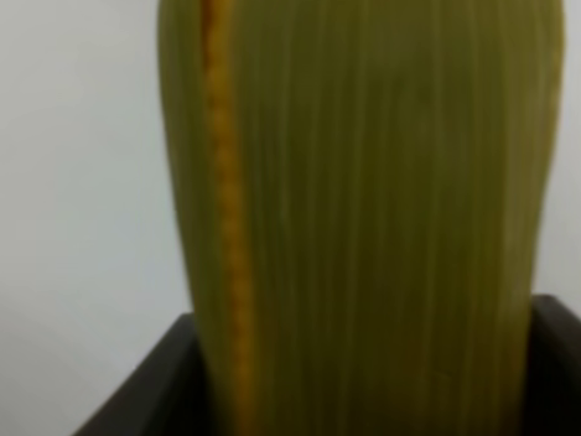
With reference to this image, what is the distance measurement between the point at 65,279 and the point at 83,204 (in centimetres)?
3.5

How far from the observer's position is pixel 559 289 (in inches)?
11.15

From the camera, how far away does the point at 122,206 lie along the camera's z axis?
0.315 m

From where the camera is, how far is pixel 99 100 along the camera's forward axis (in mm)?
310

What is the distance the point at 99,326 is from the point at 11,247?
0.053 metres

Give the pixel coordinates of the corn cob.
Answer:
(380, 204)

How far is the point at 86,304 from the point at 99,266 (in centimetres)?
1.8

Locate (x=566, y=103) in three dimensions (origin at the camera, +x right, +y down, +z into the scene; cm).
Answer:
(10.2, -4.2, 27.6)

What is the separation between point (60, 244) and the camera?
0.327 meters

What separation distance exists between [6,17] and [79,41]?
0.110 feet

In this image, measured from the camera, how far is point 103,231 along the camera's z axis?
320 millimetres

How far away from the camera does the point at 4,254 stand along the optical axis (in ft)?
1.095

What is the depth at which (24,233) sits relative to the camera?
12.98 inches

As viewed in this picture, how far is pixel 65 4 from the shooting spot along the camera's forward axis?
1.007 feet

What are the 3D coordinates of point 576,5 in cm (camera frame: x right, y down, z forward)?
(10.4, -7.7, 27.1)
